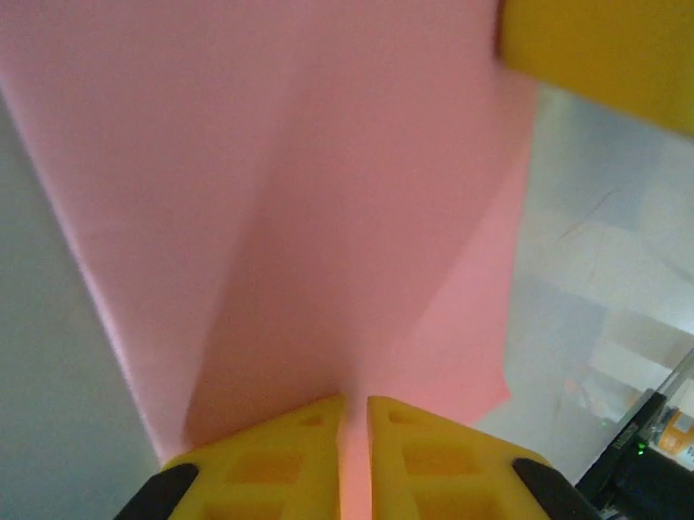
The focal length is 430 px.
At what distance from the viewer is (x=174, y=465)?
6.4 centimetres

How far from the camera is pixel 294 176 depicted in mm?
66

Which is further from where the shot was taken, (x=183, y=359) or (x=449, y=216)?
(x=449, y=216)

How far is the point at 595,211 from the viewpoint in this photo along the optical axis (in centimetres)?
14.7

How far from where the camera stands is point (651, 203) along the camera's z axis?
0.605 ft

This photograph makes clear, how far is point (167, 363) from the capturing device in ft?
0.207

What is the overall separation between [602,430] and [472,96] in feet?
1.049

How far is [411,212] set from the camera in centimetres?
8.6

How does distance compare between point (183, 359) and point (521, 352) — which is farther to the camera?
point (521, 352)

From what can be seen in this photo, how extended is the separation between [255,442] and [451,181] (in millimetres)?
63

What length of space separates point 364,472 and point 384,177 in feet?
0.270

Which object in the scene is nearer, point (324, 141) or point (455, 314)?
point (324, 141)

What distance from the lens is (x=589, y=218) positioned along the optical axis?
145 mm

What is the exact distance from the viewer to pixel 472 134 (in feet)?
0.292

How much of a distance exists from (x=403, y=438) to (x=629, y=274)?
18.5 centimetres

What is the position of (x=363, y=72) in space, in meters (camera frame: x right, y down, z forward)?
(0.003, -0.029, 0.066)

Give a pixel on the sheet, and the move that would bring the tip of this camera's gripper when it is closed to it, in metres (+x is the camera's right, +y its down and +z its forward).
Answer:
(315, 206), offset (-0.007, -0.044, -0.023)

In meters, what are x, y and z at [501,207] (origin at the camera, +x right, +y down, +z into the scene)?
(0.039, -0.013, 0.107)
